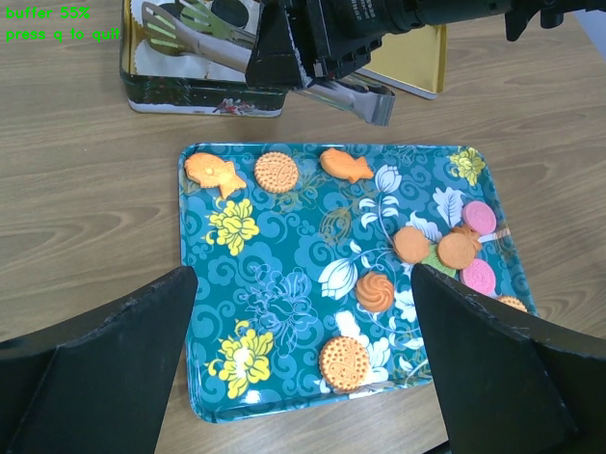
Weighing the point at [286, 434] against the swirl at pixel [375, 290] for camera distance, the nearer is the point at [286, 434].
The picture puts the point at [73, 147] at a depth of 370 mm.
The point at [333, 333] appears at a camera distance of 364 mm.
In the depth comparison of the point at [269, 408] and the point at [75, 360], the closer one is the point at [75, 360].
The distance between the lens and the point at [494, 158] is 511 mm.
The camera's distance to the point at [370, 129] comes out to 473 mm.
